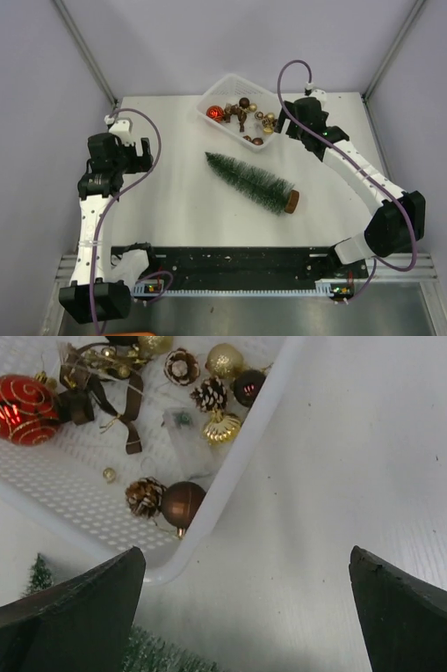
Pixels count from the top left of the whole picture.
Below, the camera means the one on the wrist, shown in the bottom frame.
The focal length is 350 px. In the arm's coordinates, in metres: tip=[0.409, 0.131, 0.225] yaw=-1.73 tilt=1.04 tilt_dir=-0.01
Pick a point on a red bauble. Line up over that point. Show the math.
Red bauble: at (12, 410)
Where the gripper would land: (299, 559)
Error right in the image ≈ -0.282 m
Error up in the image ≈ 0.150 m
Image right, in the arm's axes = (cos(yaw), sin(yaw)) = (cos(-1.73), sin(-1.73)) = (-0.159, -0.987)
Image up, in the arm's axes = (-sin(yaw), cos(yaw)) = (0.987, -0.159)
Move = error right × image right + error up × image up = -0.282 × (-0.159, -0.987) + 0.150 × (0.987, -0.159) = (0.193, 0.254) m
Goal = tip + move = (0.409, 0.131) + (0.193, 0.254) = (0.602, 0.385) m
Distance to move = √(0.193² + 0.254²) = 0.319 m
Lined up to begin with (within 0.02 m)? 0.319 ≥ 0.02, so no
